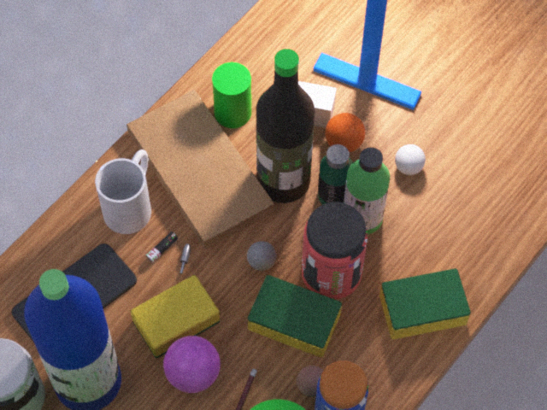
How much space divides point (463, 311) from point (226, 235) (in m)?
0.339

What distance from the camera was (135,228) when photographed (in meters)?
1.773

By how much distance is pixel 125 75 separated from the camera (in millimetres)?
2709

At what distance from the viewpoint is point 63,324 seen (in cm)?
143.9

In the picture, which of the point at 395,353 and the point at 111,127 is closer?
the point at 395,353

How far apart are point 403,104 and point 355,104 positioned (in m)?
0.071

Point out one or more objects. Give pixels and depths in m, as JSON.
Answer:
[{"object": "bottle", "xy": [73, 341], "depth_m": 1.455}]

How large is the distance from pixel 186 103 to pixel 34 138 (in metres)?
0.865

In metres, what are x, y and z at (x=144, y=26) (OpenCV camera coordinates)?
(-0.276, -0.382, 2.767)

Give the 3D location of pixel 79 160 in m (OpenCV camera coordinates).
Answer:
(-0.394, -0.091, 2.613)

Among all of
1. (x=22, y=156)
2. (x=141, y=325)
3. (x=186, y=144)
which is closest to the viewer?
(x=141, y=325)

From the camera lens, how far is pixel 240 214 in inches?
69.59

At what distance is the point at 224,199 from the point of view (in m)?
1.779

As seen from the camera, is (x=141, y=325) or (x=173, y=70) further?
(x=173, y=70)

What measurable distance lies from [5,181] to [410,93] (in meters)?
1.031

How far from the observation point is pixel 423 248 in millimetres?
1774

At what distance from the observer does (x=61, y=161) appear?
8.566ft

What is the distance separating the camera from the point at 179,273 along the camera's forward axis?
1748 millimetres
